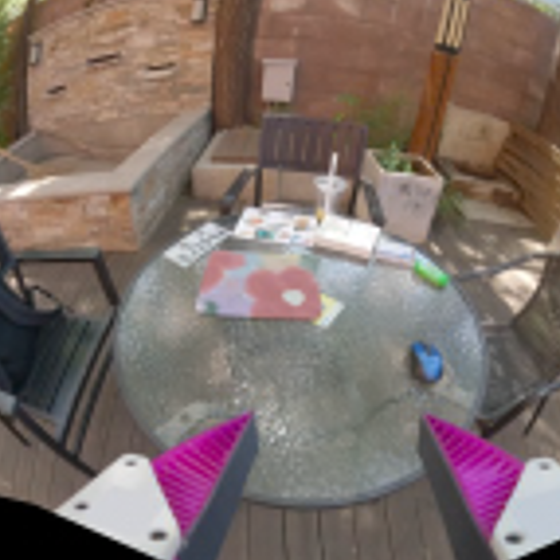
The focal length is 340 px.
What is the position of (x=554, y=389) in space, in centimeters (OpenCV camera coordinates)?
(69.9, 28.6, 64.2)

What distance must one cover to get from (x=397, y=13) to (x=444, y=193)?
6.537ft

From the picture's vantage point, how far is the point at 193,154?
283.4 centimetres

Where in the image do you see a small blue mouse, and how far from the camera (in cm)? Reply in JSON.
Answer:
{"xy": [428, 362], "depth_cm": 55.2}

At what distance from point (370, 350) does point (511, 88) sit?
400.3 cm

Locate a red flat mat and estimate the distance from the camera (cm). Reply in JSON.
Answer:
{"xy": [272, 295], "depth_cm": 71.1}

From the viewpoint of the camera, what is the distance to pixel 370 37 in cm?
273.1

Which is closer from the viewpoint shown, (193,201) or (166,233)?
(166,233)

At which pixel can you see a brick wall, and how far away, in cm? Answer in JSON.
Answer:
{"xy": [330, 52], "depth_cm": 288.2}

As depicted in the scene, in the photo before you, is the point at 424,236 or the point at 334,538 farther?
the point at 424,236

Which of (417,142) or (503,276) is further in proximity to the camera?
(417,142)

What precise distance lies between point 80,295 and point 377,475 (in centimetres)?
181.1

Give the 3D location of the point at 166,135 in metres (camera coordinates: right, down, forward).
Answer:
(-0.927, -1.124, 2.416)

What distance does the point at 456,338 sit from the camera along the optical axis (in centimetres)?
63.7

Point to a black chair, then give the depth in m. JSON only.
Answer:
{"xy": [68, 366], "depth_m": 0.866}

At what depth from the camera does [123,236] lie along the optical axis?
1.947 meters

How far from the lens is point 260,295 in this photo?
2.328 ft

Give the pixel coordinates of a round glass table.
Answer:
(193, 385)

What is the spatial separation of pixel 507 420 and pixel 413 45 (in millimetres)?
3543

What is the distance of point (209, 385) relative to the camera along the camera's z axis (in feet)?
1.773

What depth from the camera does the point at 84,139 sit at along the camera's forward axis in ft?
10.543

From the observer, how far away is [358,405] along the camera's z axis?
52.0 centimetres
